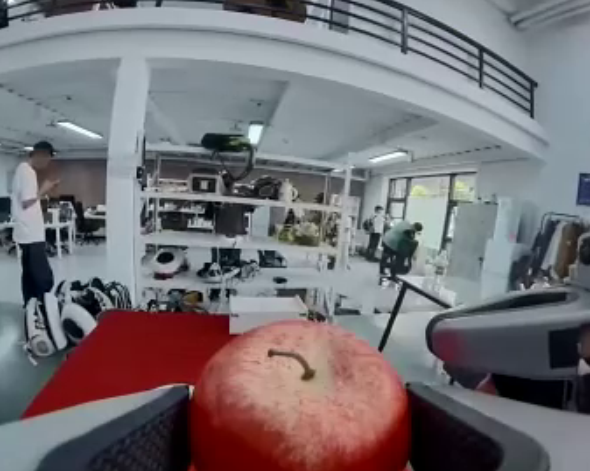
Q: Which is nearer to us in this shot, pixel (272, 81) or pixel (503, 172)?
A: Pixel (272, 81)
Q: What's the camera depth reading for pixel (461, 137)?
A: 3.95m
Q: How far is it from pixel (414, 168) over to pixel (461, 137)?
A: 1.72m
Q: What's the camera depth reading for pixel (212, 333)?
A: 0.76m
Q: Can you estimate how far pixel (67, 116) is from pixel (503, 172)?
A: 7.75m
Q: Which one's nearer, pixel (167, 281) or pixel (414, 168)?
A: Pixel (167, 281)
